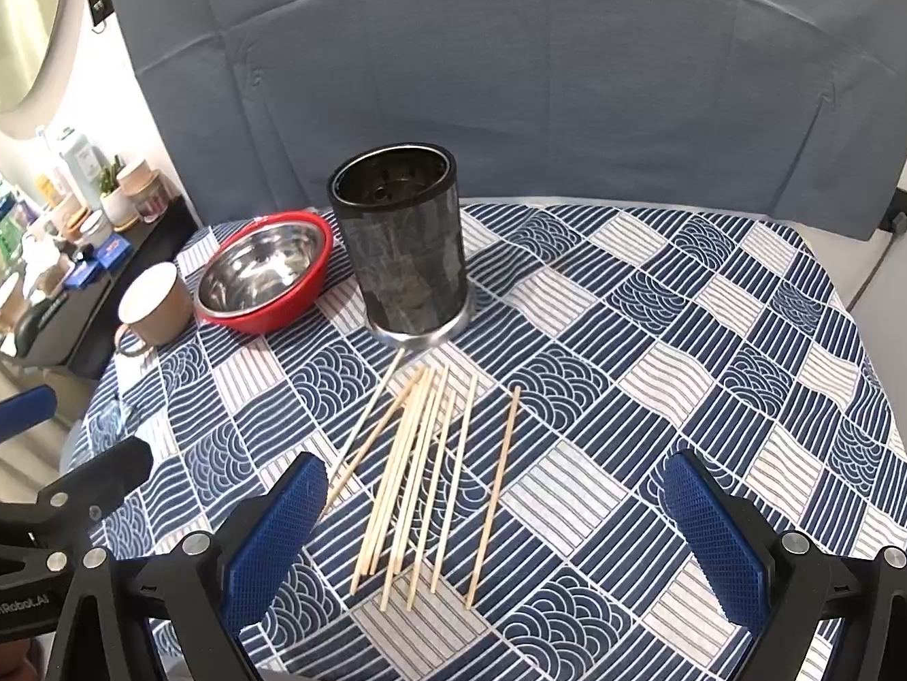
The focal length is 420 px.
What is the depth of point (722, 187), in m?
0.491
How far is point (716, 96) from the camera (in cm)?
38.7
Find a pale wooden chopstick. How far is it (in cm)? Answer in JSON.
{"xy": [508, 433], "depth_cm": 34.2}
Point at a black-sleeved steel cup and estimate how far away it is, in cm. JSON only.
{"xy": [409, 233], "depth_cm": 30.7}
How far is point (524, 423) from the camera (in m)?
0.351
